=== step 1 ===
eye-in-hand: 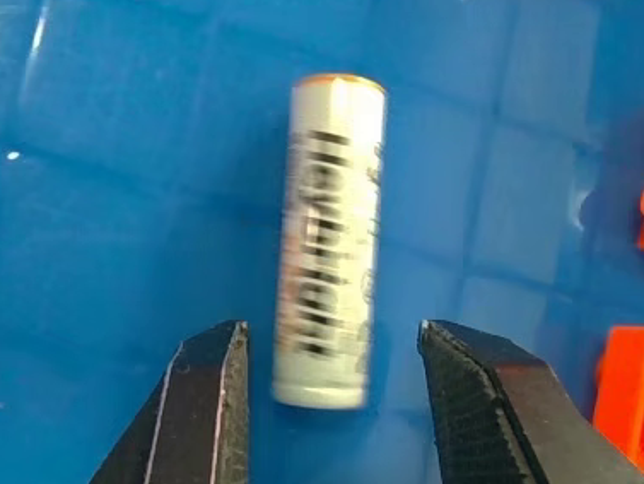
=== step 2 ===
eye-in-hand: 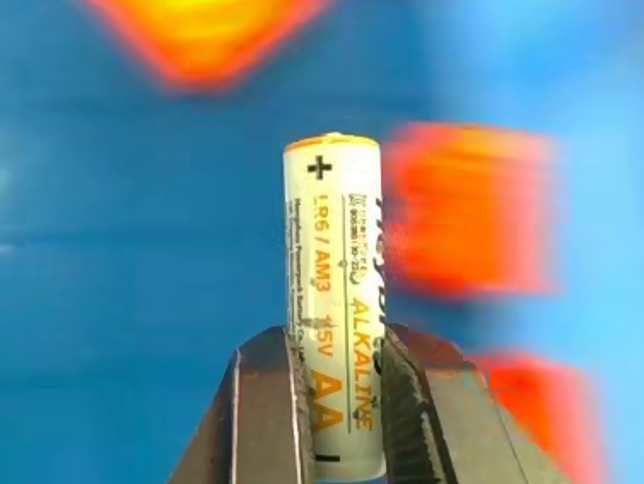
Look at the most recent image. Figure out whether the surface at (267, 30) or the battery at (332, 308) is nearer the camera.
The battery at (332, 308)
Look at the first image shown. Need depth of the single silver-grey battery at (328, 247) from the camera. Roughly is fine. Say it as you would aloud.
Eleven centimetres
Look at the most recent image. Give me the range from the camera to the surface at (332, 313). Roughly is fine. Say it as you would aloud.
Nine centimetres
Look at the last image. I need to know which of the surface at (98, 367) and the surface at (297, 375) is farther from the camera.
The surface at (98, 367)
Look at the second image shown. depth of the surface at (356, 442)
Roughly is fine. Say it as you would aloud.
Nine centimetres
